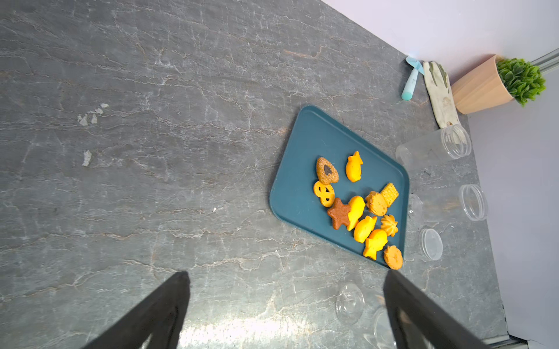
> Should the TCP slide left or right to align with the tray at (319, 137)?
Right
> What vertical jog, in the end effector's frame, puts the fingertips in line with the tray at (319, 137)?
2.8 cm down
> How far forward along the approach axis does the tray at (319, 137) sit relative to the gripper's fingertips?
Around 30.6 cm
